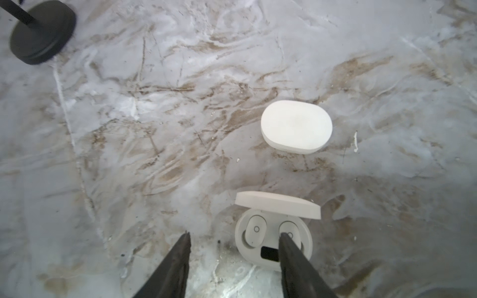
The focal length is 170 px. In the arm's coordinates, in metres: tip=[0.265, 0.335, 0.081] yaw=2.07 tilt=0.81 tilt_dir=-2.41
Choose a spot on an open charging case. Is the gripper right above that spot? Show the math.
Open charging case: pixel (239, 241)
Where the gripper would land: (245, 231)
Error right in the image ≈ -0.005 m
Error up in the image ≈ -0.007 m
Image right, in the arm's axes = (cos(yaw), sin(yaw)) = (cos(2.07), sin(2.07)) = (-0.479, 0.878)
Image up, in the arm's axes = (-sin(yaw), cos(yaw)) = (-0.878, -0.479)
Move = error right · image right + error up · image up = -0.005 · (-0.479, 0.878) + (-0.007) · (-0.878, -0.479) = (0.009, -0.001) m
New position = tip + move = (0.265, 0.335) + (0.009, -0.001) = (0.274, 0.334) m
Distance to move = √(0.009² + (-0.001)²) = 0.009 m
Lined up (within 0.02 m)? 0.009 < 0.02, so yes
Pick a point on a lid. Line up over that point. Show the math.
Lid: pixel (279, 203)
Where the gripper would land: (245, 231)
Error right in the image ≈ 0.027 m
Error up in the image ≈ 0.020 m
Image right, in the arm's axes = (cos(yaw), sin(yaw)) = (cos(2.07), sin(2.07)) = (-0.479, 0.878)
Image up, in the arm's axes = (-sin(yaw), cos(yaw)) = (-0.878, -0.479)
Move = error right · image right + error up · image up = 0.027 · (-0.479, 0.878) + 0.020 · (-0.878, -0.479) = (-0.030, 0.014) m
New position = tip + move = (0.265, 0.335) + (-0.030, 0.014) = (0.235, 0.349) m
Distance to move = √((-0.030)² + 0.014²) = 0.033 m
Lined up before the move (within 0.02 m)? 0.033 ≥ 0.02, so no
